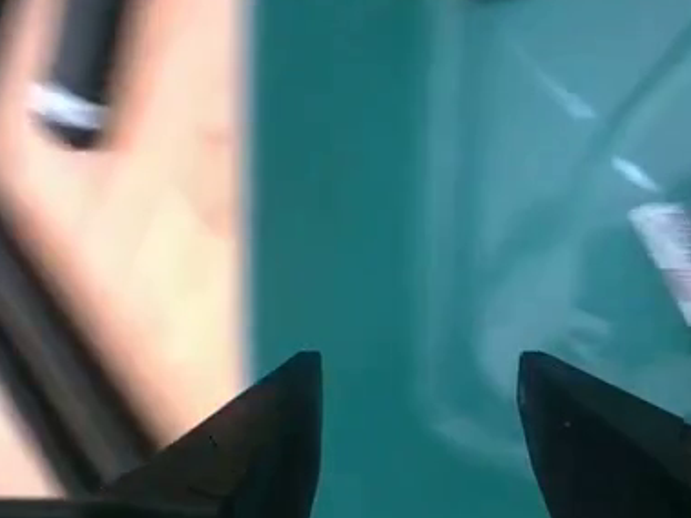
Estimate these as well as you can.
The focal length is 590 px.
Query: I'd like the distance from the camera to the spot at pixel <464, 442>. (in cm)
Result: 21.0 cm.
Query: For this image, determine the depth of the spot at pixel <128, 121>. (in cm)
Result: 30.4 cm.
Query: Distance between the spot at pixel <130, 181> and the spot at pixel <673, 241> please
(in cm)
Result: 25.1 cm.
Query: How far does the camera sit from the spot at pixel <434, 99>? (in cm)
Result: 20.5 cm.
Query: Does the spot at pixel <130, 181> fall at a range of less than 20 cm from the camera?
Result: No.
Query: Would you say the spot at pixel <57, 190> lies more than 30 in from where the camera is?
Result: No.
